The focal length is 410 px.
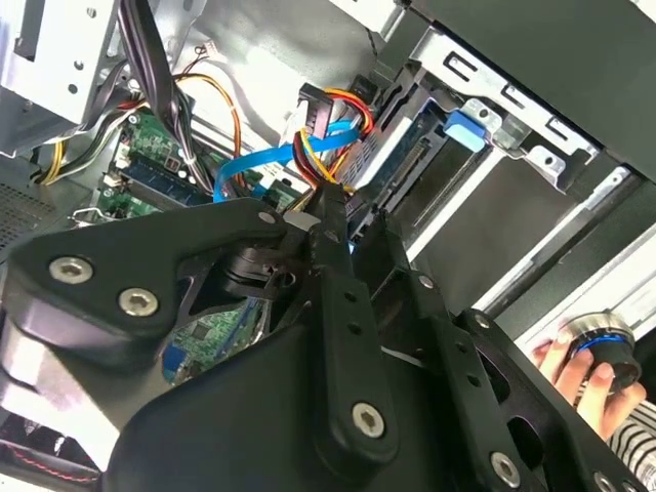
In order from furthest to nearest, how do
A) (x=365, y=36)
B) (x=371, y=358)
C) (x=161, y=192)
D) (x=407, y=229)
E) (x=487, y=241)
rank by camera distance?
(x=161, y=192)
(x=365, y=36)
(x=487, y=241)
(x=407, y=229)
(x=371, y=358)

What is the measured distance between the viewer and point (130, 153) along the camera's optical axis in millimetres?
321

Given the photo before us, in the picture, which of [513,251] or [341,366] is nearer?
[341,366]

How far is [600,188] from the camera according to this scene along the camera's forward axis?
16.2 centimetres

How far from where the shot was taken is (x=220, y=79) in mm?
305

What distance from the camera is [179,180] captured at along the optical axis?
0.324 meters

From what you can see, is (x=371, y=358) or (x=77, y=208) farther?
(x=77, y=208)

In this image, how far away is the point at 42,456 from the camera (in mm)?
301

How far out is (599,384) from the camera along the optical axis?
373mm

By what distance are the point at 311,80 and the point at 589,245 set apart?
220 millimetres

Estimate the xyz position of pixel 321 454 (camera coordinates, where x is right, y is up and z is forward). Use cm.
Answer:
(-0.1, -3.2, 6.1)

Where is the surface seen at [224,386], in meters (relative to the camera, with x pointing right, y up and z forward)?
(-0.016, -0.023, 0.065)

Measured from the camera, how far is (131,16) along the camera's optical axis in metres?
0.170

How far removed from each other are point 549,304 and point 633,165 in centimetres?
6.8

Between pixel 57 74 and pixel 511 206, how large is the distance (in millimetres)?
230

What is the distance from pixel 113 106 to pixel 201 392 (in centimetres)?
25.9

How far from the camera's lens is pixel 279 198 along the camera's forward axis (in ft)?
1.086

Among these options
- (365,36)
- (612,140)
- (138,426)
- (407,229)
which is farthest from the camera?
(365,36)

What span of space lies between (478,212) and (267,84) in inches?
7.11

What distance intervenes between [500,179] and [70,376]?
262 mm

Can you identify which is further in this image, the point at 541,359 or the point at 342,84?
the point at 541,359

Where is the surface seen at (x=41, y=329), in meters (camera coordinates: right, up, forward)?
(-0.044, -0.013, 0.062)

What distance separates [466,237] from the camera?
0.886ft
